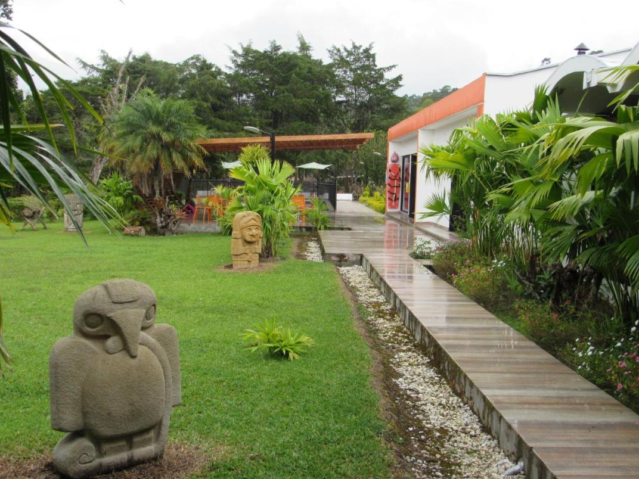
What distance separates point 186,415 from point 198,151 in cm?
1480

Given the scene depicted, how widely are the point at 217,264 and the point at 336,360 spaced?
604 cm

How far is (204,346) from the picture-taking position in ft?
17.7

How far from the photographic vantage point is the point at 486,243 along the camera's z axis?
8412 mm

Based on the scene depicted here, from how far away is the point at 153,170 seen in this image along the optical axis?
16.6 meters

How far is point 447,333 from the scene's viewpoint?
5493 mm

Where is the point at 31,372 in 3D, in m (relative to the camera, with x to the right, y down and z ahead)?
(-2.31, 1.07, 4.52)

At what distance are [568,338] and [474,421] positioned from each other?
170 centimetres

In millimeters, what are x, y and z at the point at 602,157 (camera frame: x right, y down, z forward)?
(1777, -515, 3580)

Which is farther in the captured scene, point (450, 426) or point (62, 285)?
point (62, 285)

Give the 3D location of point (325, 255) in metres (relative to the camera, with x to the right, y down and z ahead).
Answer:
(0.12, 0.32, 11.45)

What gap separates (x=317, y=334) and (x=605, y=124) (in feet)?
11.1

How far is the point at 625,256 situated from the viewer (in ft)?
13.3

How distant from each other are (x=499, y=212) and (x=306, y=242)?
27.4 ft

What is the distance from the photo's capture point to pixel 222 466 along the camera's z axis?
3118 millimetres

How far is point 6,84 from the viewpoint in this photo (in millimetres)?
1437

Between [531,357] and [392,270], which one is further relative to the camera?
[392,270]

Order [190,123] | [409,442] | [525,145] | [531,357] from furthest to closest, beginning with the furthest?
[190,123], [525,145], [531,357], [409,442]

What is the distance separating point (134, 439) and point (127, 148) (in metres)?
14.3

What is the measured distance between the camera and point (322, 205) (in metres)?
18.1

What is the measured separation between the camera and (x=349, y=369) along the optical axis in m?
4.81

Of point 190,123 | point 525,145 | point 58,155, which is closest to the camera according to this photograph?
point 58,155

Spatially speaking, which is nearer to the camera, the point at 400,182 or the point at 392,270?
the point at 392,270
